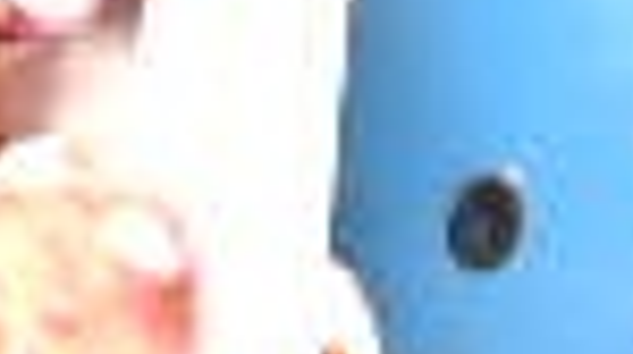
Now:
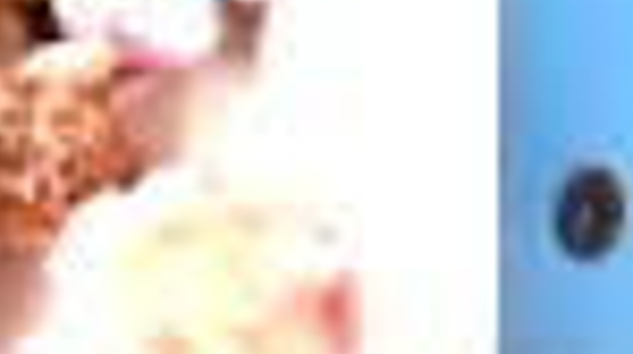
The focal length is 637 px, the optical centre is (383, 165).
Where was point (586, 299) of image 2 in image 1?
[477, 309]
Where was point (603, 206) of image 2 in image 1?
[504, 217]
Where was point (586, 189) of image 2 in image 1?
[485, 199]
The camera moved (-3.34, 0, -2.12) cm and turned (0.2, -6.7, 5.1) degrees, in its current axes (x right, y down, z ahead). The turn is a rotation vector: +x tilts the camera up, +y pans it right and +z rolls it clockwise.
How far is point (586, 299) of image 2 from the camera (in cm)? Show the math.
Same point in image 1: (477, 309)
Lens distortion: too large to triangulate
Depth by eye: about 45.9 cm
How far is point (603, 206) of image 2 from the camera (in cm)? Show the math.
Same point in image 1: (504, 217)
Lens distortion: too large to triangulate
Depth by eye: about 44.7 cm
